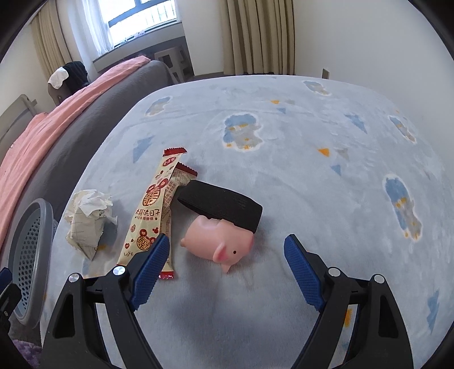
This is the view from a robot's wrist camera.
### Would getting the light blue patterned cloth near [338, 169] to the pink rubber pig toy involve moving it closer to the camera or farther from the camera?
closer

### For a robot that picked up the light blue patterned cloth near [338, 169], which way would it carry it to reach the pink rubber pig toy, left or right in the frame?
left

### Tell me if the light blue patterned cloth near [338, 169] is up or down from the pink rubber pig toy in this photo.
up

